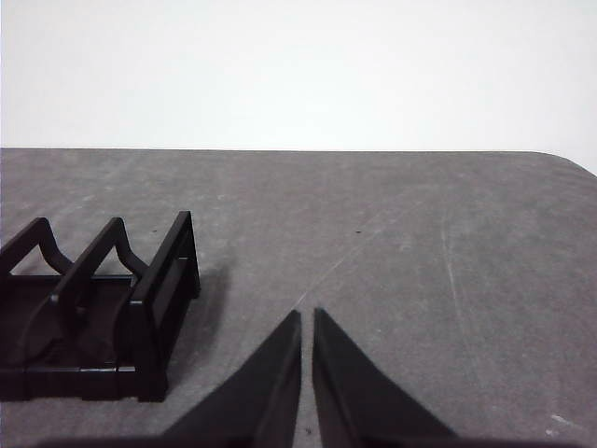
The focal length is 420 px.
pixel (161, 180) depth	59.1 centimetres
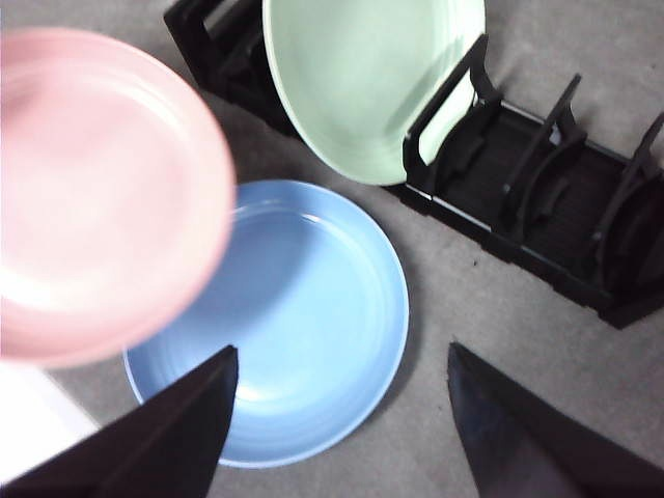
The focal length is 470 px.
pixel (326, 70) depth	31.5 centimetres
